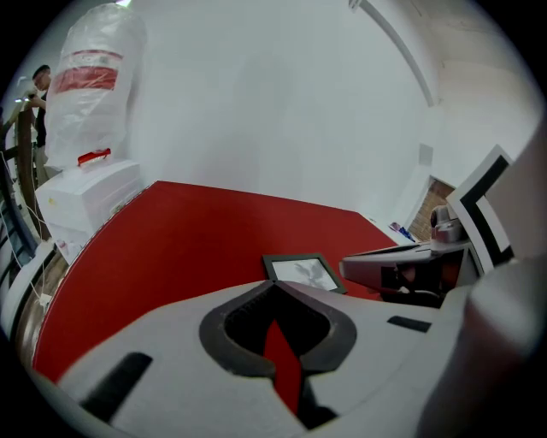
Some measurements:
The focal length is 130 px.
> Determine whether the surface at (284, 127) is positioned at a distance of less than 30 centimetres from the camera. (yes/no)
no
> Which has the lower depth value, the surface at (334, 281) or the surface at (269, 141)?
the surface at (334, 281)
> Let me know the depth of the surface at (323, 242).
37.8 centimetres
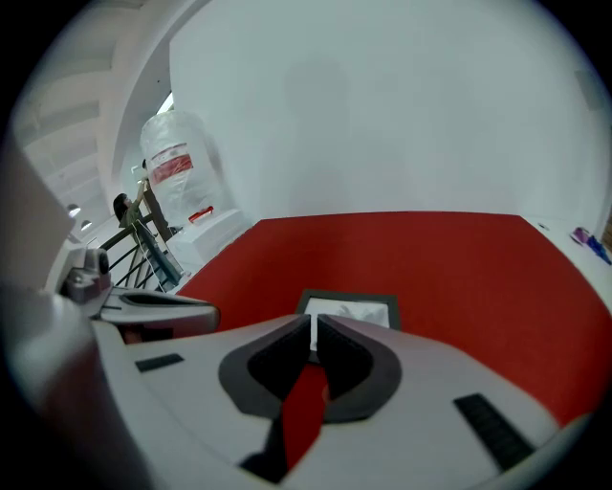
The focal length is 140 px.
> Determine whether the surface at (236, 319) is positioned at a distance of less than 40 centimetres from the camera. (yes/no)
yes
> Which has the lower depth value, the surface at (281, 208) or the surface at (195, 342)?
the surface at (195, 342)
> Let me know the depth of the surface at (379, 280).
24.1 centimetres
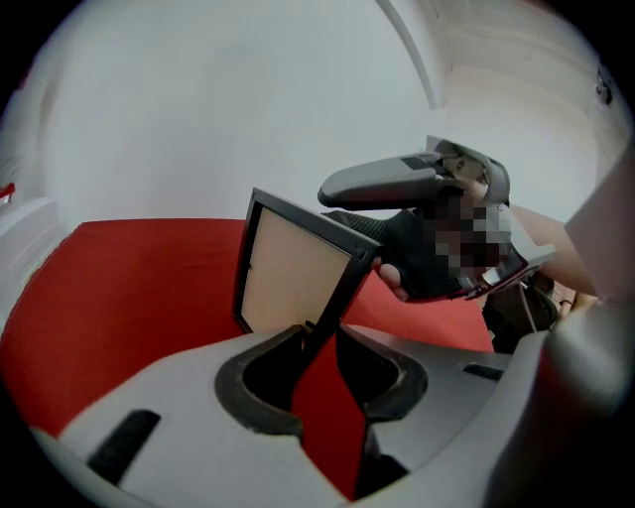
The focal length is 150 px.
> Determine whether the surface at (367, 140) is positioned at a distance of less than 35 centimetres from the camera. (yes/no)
no
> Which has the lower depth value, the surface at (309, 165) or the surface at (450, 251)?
the surface at (450, 251)
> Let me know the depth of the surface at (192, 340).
11.8 centimetres
